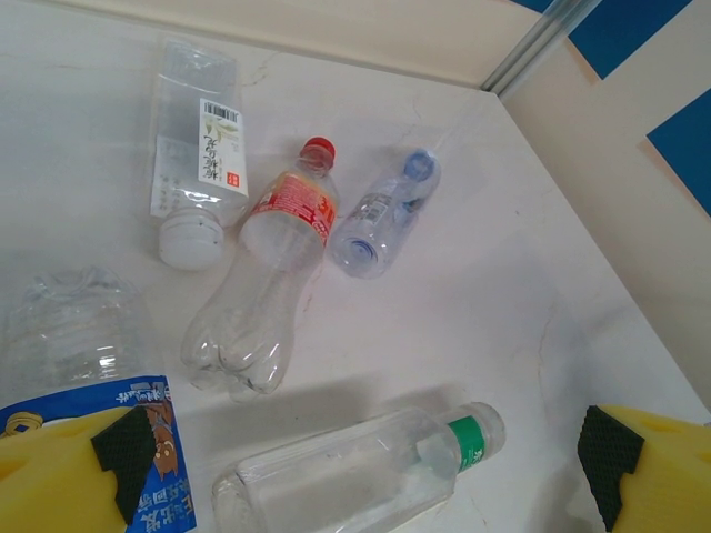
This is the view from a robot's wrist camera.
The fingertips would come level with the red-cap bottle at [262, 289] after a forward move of 7 inches.
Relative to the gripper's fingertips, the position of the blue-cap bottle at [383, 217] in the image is higher.
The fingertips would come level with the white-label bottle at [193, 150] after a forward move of 9 inches.
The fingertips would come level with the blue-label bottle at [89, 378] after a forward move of 4 inches.
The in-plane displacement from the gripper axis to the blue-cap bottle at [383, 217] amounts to 1 inch right and 2 inches down.
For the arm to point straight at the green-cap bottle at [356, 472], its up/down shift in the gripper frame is 5 inches down.
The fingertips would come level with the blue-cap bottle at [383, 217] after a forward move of 11 inches.
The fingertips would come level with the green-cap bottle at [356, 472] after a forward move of 4 inches.
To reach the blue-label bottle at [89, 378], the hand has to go left.
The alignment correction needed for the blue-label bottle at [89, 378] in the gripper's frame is 5 inches left and 3 inches down.
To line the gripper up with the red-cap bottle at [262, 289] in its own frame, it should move 2 inches left and 2 inches down.
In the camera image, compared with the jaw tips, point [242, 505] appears lower.
